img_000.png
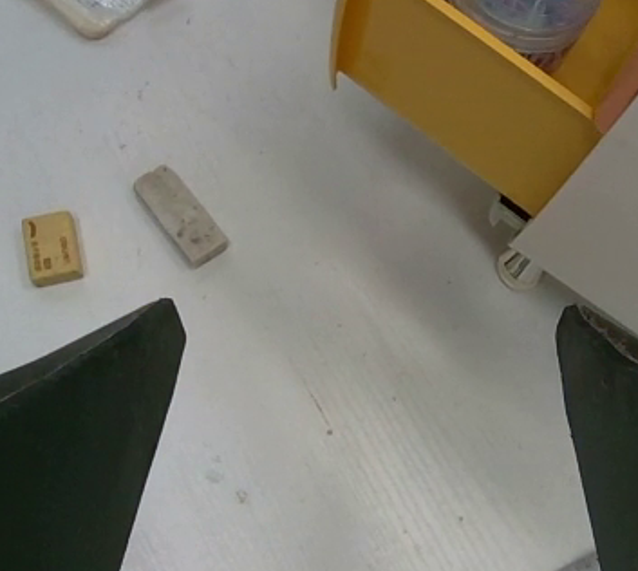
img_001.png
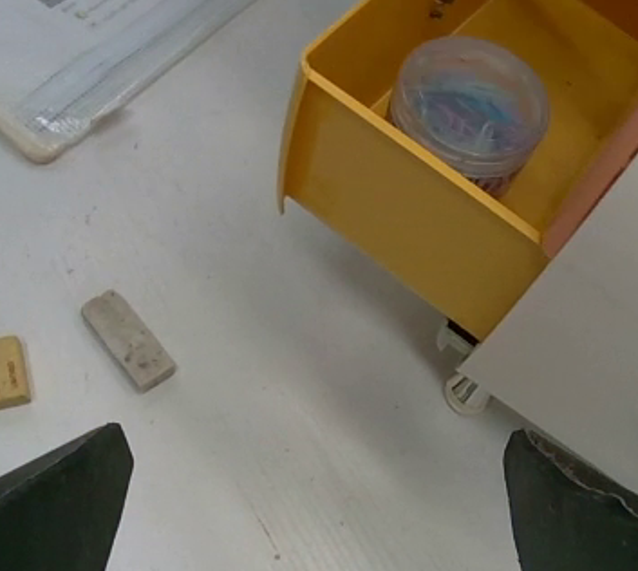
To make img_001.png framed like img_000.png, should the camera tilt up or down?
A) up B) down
B
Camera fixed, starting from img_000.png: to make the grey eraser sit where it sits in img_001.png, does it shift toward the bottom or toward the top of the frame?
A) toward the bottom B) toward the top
A
